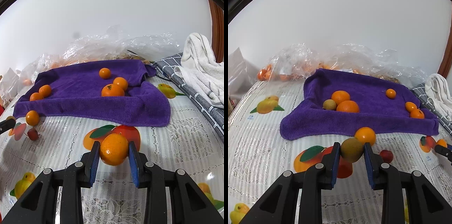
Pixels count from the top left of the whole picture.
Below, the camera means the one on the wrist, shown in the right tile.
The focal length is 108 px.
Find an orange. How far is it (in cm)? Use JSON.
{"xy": [365, 136], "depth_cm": 15.7}
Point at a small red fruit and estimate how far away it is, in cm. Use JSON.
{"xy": [387, 155], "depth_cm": 14.8}
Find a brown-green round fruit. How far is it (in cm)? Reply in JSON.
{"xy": [351, 151], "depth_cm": 10.9}
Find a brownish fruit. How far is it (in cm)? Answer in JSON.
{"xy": [329, 104], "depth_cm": 20.0}
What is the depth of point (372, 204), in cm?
10.4
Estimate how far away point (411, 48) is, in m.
0.40
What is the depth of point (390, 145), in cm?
18.8
